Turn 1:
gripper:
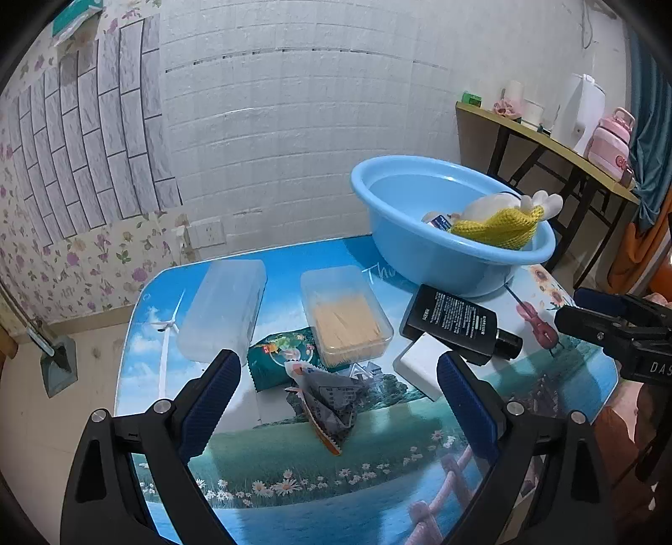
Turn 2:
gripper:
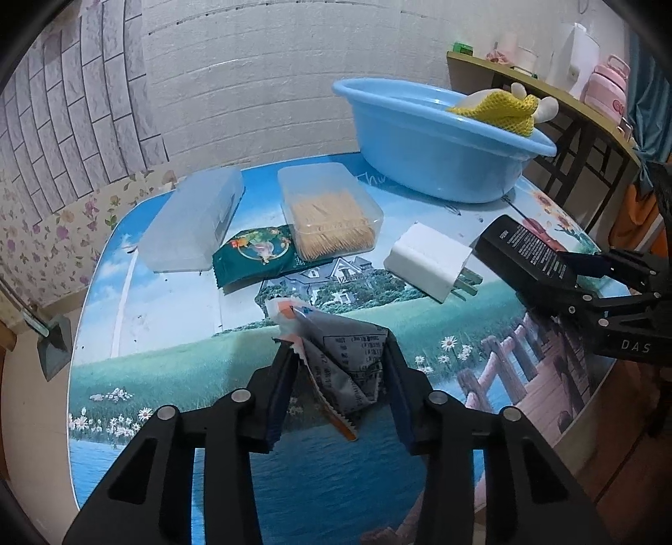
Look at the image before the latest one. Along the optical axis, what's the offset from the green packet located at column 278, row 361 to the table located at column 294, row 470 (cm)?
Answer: -5.1 centimetres
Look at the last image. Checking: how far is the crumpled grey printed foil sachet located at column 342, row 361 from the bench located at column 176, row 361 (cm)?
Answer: 10.0 centimetres
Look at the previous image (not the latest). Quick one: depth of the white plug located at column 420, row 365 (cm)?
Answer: 18.1 centimetres
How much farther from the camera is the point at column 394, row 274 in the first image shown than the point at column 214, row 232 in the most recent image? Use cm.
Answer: 11.8 centimetres
